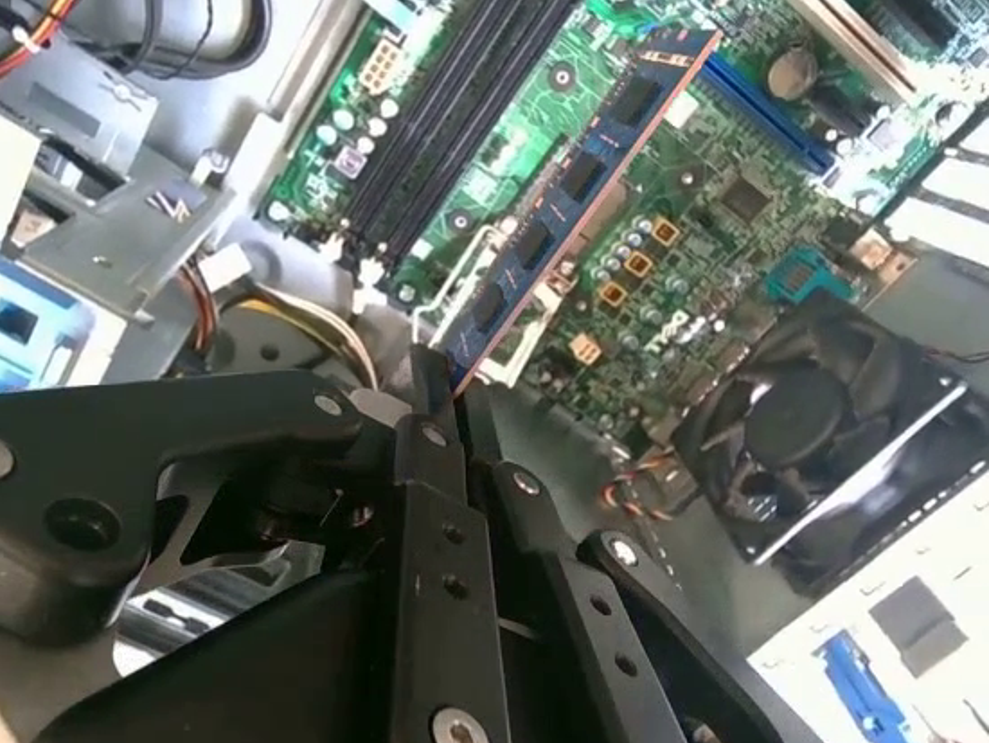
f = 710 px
### Is the fan at (831, 387) small enough across to fit a 50 millimetres opening?
No.

### What's the range from the camera to the motherboard at (468, 89)?
300 millimetres.

### What's the depth to the fan at (831, 387)?
268 millimetres.

